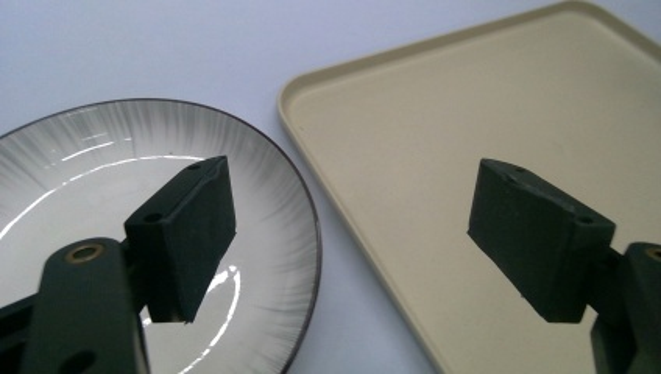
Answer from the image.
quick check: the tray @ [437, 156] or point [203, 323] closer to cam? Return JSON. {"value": "point [203, 323]"}
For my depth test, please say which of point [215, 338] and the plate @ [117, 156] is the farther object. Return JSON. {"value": "plate @ [117, 156]"}
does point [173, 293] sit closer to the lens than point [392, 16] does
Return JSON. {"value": true}
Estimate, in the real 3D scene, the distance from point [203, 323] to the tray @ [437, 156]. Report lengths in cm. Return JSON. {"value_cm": 17.8}
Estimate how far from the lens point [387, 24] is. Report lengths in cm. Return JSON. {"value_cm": 31.7}
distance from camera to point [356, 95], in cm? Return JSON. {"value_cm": 25.7}
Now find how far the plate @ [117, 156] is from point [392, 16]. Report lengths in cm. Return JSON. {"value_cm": 27.0}
